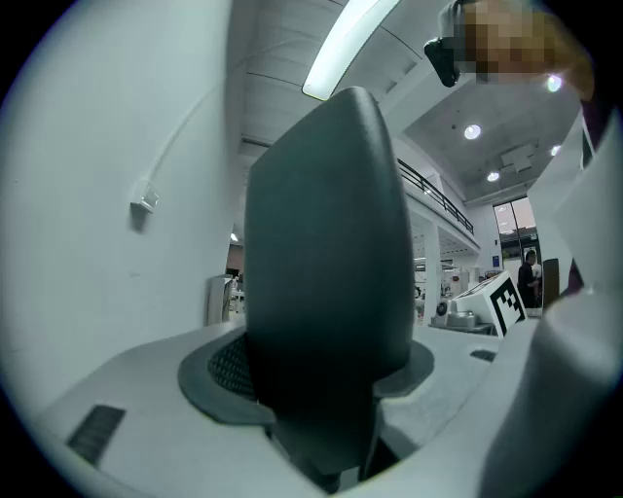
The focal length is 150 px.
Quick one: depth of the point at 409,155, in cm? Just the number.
300.5

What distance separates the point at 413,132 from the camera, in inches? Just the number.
101.4

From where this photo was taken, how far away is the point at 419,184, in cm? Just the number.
261.6

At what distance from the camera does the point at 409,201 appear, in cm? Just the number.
205.3

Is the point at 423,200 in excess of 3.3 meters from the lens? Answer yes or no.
no

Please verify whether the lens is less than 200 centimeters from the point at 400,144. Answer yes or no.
no

